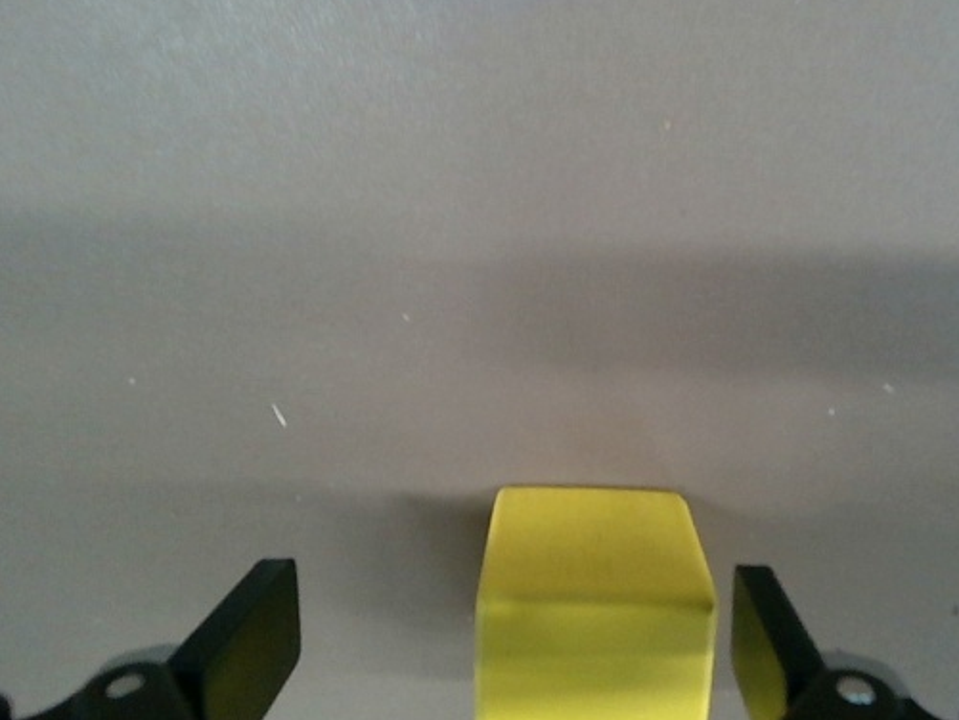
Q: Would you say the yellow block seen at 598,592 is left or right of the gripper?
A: right
